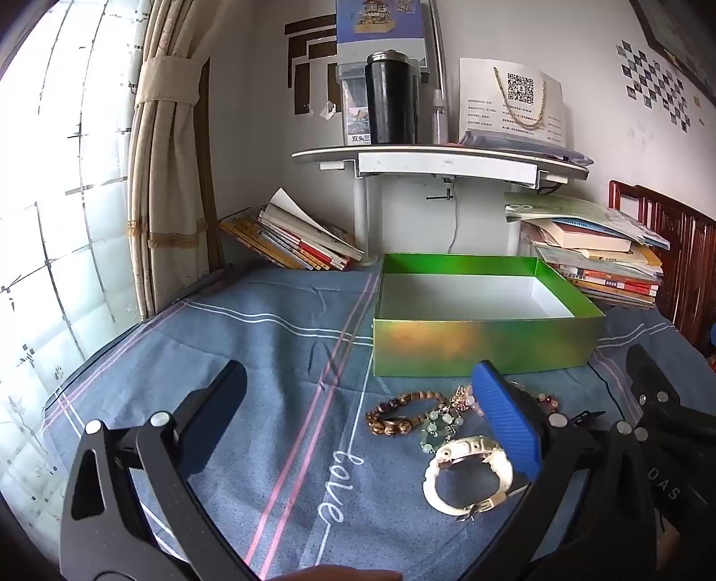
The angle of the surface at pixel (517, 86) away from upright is 6 deg.
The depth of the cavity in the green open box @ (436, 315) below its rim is 0.070 m.
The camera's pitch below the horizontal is 25 deg.
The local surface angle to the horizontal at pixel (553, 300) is 89 deg.
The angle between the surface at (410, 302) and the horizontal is 4 deg.
